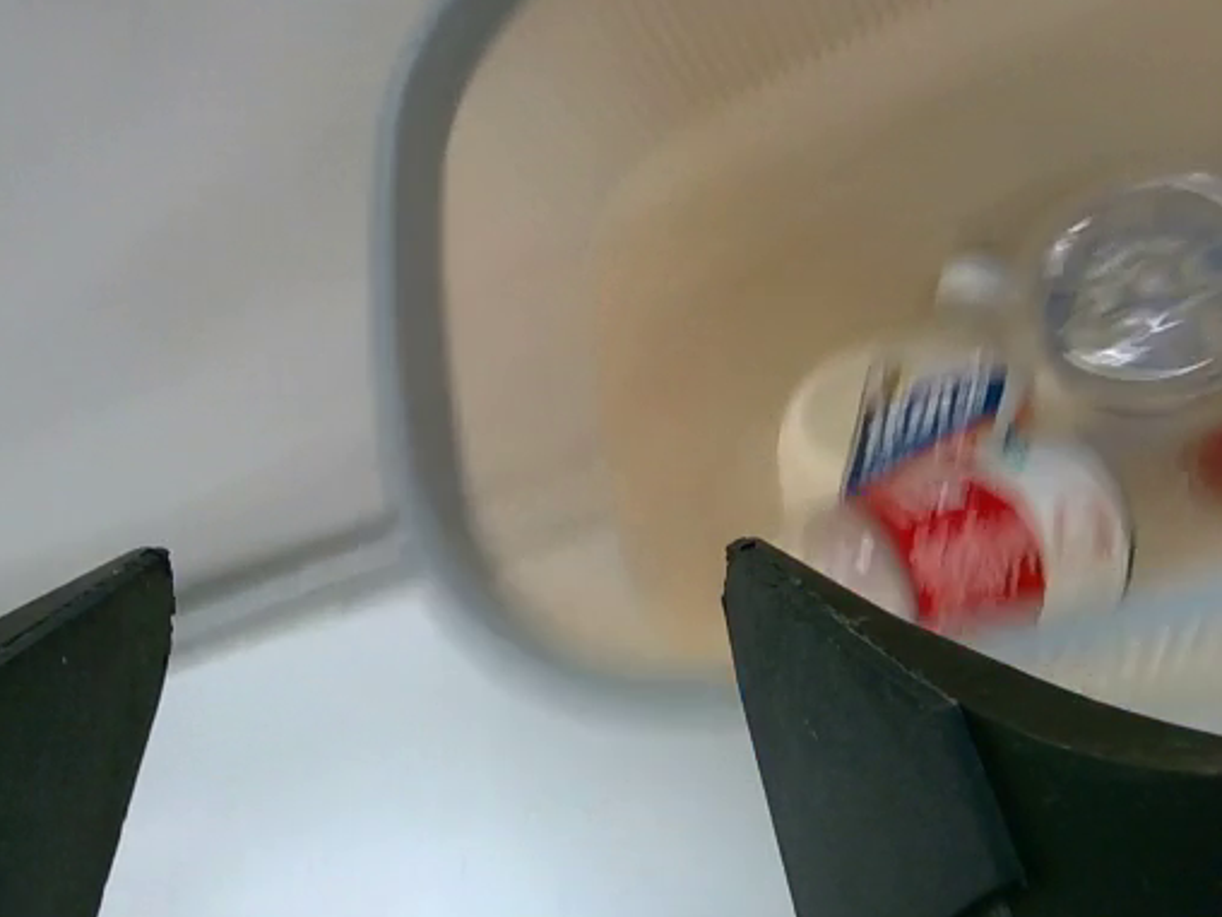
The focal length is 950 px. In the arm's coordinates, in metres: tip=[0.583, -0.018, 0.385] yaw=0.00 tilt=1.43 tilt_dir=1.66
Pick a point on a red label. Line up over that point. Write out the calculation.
Red label: pixel (970, 554)
Spot straight below the gripper: (912, 827)
Error right in the image ≈ 0.059 m
Error up in the image ≈ 0.064 m
Image right, in the arm's axes = (cos(yaw), sin(yaw)) = (cos(0.00), sin(0.00)) = (1.000, 0.000)
Image up, in the arm's axes = (-sin(yaw), cos(yaw)) = (0.000, 1.000)
Move = error right × image right + error up × image up = 0.059 × (1.000, 0.000) + 0.064 × (0.000, 1.000) = (0.059, 0.064) m
New position = tip + move = (0.583, -0.018) + (0.059, 0.064) = (0.642, 0.046) m
Length of the move = √(0.059² + 0.064²) = 0.087 m
Lined up already (within 0.02 m)? 0.087 ≥ 0.02, so no
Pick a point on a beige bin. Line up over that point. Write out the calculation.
Beige bin: pixel (708, 119)
Spot straight below the gripper: (912, 827)
Error right in the image ≈ 0.021 m, ignoring height (the point only appears left of the landing spot because of the viewpoint)
Error up in the image ≈ 0.209 m
Image right, in the arm's axes = (cos(yaw), sin(yaw)) = (cos(0.00), sin(0.00)) = (1.000, 0.000)
Image up, in the arm's axes = (-sin(yaw), cos(yaw)) = (0.000, 1.000)
Move = error right × image right + error up × image up = 0.021 × (1.000, 0.000) + 0.209 × (0.000, 1.000) = (0.021, 0.209) m
New position = tip + move = (0.583, -0.018) + (0.021, 0.209) = (0.604, 0.191) m
Length of the move = √(0.021² + 0.209²) = 0.210 m
Lined up already (within 0.02 m)? 0.210 ≥ 0.02, so no
